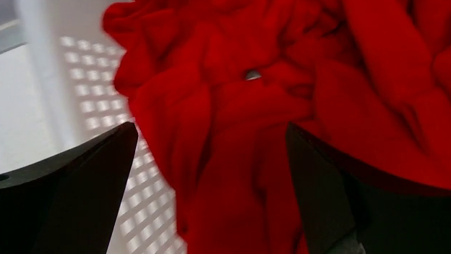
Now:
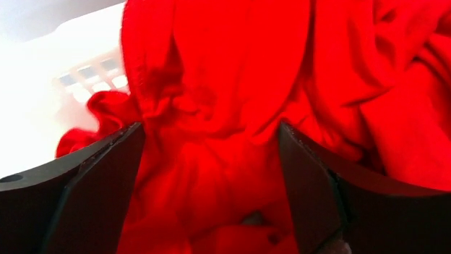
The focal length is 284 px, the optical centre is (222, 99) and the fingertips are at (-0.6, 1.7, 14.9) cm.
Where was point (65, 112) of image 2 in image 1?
out of view
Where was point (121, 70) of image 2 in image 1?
out of view
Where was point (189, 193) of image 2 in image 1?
[202, 61]
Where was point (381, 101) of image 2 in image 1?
out of view
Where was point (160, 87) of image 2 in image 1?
out of view
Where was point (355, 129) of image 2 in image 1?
out of view
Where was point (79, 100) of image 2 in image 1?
out of view
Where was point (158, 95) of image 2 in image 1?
out of view
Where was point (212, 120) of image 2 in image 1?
out of view
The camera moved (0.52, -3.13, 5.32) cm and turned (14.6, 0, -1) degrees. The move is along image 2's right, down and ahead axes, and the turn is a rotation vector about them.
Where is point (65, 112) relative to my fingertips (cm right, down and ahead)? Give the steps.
Same point in image 1: out of view, so can't triangulate
Depth ≈ 14.2 cm
Right of the camera = (x - centre x) * depth / focal length = (65 - 222) * 14.2 / 284 = -7.9 cm
Down from the camera = (y - centre y) * depth / focal length = (112 - 99) * 14.2 / 284 = 0.7 cm
Offset = (right, down, depth) - fingertips = (-7.9, 0.7, 14.2) - (-0.6, 1.7, 14.9) = (-7.3, -1.0, -0.7) cm
If I closed now, would that point be between the fingertips? no
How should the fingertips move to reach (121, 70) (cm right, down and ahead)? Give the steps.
Same point in image 1: out of view, so can't triangulate
Depth ≈ 13.5 cm
Right of the camera = (x - centre x) * depth / focal length = (121 - 222) * 13.5 / 284 = -4.8 cm
Down from the camera = (y - centre y) * depth / focal length = (70 - 99) * 13.5 / 284 = -1.4 cm
Offset = (right, down, depth) - fingertips = (-4.8, -1.4, 13.5) - (-0.6, 1.7, 14.9) = (-4.2, -3.1, -1.4) cm
If I closed now, would that point be between the fingertips? no
